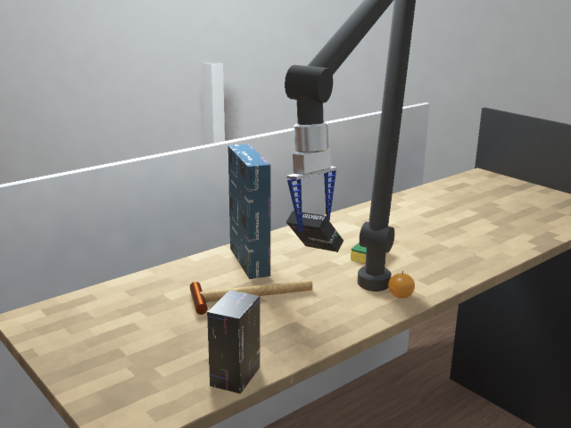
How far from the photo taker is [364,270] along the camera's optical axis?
1599mm

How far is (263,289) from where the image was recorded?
5.034 feet

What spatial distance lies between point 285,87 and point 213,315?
0.418 meters

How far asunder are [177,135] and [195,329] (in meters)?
3.322

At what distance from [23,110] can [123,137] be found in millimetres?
662

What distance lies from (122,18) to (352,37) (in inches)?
132.96

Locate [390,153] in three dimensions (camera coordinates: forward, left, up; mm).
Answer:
(1492, -234, 135)

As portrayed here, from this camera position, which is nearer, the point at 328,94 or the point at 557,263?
the point at 328,94

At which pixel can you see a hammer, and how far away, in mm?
[259, 290], 1532 mm

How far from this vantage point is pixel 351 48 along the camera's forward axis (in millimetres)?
1238

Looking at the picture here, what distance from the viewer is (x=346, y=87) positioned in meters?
4.612

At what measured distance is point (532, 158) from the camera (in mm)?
2319

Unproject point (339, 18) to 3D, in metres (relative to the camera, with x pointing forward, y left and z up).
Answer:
(4.435, -0.359, 1.302)

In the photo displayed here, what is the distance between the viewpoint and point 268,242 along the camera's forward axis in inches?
63.31

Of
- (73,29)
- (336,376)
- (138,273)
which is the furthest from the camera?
(73,29)

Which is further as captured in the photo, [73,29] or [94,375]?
[73,29]

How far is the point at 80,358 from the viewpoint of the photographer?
4.278 ft

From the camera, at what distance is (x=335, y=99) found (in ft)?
15.197
